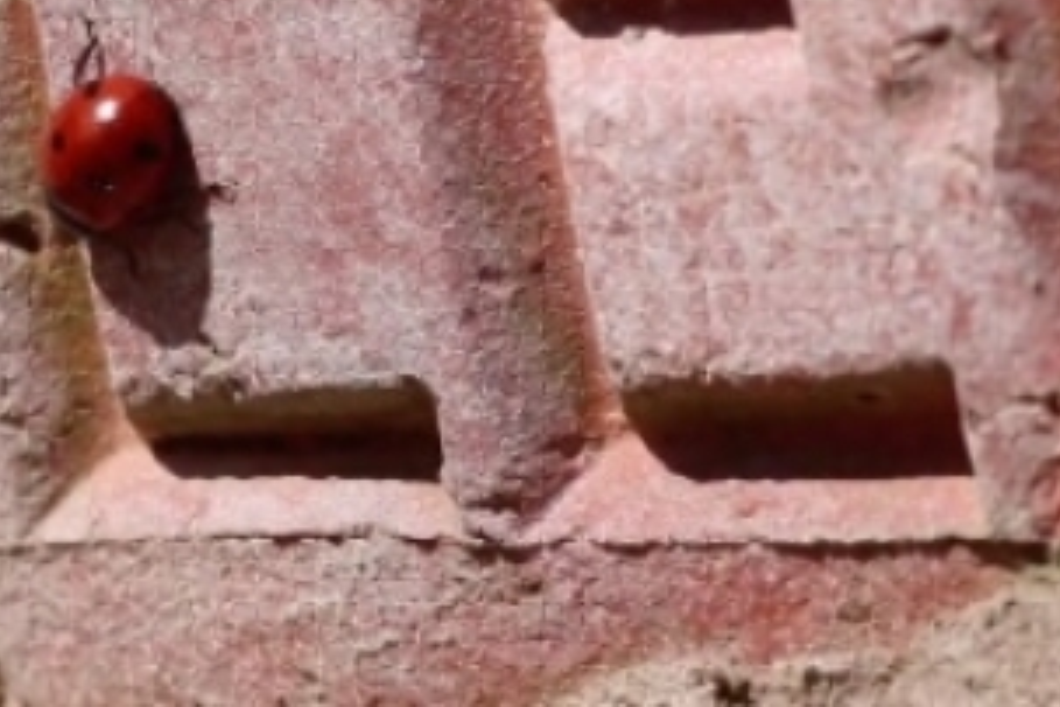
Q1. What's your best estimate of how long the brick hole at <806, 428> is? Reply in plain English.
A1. The length of the brick hole at <806, 428> is about 0.012 meters.

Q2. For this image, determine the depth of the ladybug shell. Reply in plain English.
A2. The ladybug shell is at a depth of 0.215 meters.

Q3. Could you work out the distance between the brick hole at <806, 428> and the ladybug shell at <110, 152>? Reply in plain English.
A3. Between the brick hole at <806, 428> and the ladybug shell at <110, 152>, the distance is 0.029 meters.

